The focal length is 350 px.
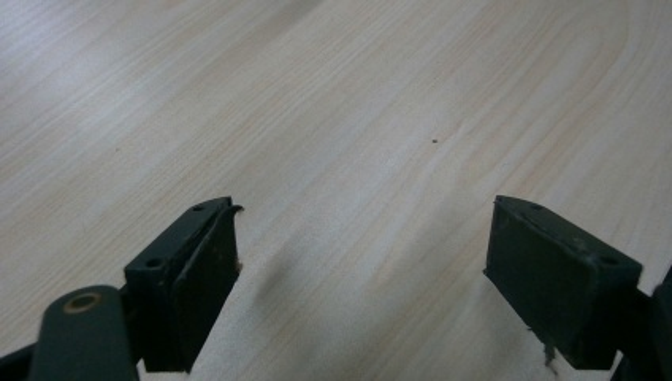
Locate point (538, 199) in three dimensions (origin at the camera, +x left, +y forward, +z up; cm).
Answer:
(-7.3, 12.4, -0.3)

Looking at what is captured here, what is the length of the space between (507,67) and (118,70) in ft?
0.595

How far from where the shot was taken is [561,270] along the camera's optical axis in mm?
68

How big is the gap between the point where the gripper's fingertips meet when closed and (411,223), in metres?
0.020

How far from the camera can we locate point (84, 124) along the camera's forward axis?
0.504 feet

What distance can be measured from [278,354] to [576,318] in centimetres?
8.3

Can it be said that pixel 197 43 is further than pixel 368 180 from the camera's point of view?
Yes

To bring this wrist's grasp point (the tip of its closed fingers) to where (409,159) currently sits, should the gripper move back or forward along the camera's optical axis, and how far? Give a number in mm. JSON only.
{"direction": "forward", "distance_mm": 20}

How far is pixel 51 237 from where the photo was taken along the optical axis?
0.132 meters

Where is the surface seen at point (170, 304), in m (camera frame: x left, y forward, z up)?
(0.031, 0.063, -0.021)

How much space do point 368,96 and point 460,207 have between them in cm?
6.1

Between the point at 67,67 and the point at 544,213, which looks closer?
the point at 544,213

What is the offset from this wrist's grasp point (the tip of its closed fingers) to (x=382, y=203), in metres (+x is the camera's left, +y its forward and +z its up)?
(-0.008, 0.014, 0.003)

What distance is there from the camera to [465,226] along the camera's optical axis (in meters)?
0.121

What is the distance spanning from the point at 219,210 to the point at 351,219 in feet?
0.173

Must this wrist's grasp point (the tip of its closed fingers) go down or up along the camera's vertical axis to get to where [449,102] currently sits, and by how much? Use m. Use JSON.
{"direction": "up", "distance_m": 0.044}

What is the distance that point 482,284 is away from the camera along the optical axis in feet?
0.371

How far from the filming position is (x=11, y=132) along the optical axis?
0.508 ft

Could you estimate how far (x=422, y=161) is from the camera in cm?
13.3

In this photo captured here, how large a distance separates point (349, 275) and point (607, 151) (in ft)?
0.354

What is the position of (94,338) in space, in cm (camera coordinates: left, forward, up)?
(3.7, 5.2, -2.3)

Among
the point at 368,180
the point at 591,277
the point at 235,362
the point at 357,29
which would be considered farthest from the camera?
the point at 357,29

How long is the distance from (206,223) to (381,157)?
7.6 cm

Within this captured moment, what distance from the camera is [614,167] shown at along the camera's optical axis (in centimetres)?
12.6

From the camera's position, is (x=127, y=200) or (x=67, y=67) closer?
(x=127, y=200)

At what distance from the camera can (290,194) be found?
0.433 feet

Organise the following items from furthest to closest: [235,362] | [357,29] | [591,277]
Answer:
[357,29]
[235,362]
[591,277]
